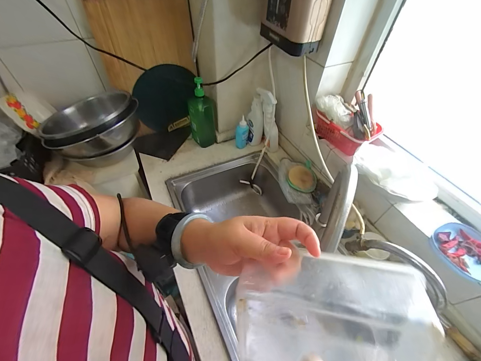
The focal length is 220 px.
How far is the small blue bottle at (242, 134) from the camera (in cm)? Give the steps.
Endpoints: (243, 115), (239, 149)
Actual size ≈ 14.4 cm
Apparent size = √((243 - 239)² + (149 - 115)²) = 34 px
Distance from the camera = focal length × actual size / apparent size = 220 × 14.4 / 34 = 93.2 cm
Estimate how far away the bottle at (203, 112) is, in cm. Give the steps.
Endpoints: (197, 76), (206, 147)
Actual size ≈ 28.8 cm
Apparent size = √((206 - 197)² + (147 - 76)²) = 72 px
Distance from the camera = focal length × actual size / apparent size = 220 × 28.8 / 72 = 88.0 cm
